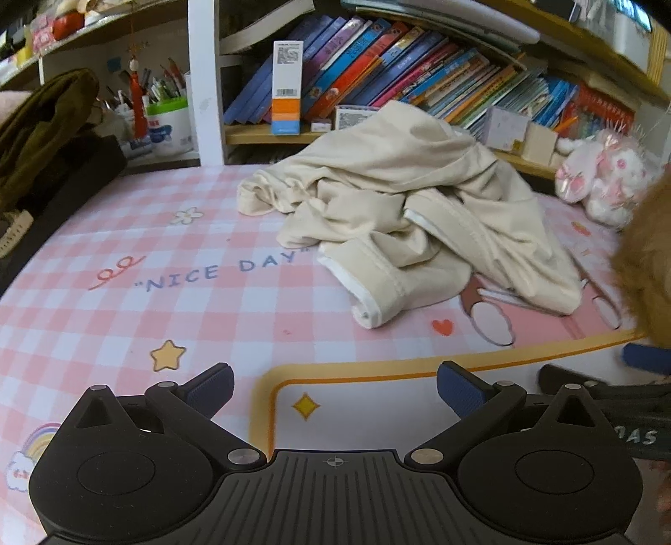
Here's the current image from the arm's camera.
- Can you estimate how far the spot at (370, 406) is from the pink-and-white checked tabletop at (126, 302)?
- about 199 mm
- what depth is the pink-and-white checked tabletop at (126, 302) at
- about 208 mm
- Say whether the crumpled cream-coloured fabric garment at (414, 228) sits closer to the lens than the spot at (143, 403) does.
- no
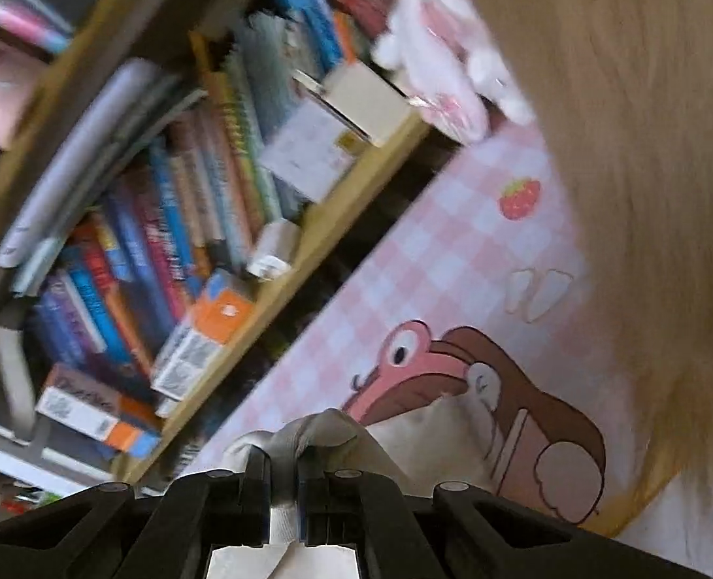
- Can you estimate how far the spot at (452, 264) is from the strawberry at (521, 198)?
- about 72 mm
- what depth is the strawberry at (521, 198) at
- about 339 mm
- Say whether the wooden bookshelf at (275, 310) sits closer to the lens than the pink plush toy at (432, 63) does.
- no
